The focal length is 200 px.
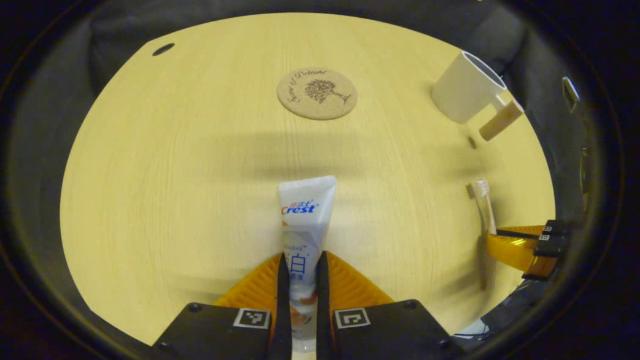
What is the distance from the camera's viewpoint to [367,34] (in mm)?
334

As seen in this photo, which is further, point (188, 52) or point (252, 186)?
point (188, 52)

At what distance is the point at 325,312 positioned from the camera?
7.4 cm

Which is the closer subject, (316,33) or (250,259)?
(250,259)

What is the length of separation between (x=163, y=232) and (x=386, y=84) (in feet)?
1.21

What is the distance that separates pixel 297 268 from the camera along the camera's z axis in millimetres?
113

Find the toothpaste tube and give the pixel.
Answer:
(304, 227)

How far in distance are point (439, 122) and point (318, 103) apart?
18.3cm

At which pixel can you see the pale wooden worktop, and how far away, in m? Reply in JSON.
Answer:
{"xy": [169, 184], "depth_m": 0.165}

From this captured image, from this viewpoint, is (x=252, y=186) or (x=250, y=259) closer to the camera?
(x=250, y=259)

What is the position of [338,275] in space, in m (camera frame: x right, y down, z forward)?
(0.013, 0.069, 0.112)

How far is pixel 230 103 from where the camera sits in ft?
0.69

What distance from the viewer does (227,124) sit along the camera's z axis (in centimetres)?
19.9

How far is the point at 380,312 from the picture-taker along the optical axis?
6.4 centimetres

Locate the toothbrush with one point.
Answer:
(485,208)

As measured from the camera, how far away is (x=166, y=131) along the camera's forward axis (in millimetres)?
185

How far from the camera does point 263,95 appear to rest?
22.2 cm

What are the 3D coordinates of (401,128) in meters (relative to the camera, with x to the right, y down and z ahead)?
(0.105, -0.073, 0.227)

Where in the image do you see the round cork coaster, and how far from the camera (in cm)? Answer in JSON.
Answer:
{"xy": [316, 92], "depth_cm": 22.9}

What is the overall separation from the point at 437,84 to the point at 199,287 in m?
0.43

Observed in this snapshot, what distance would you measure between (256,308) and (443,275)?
211 mm

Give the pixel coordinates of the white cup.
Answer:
[467, 92]
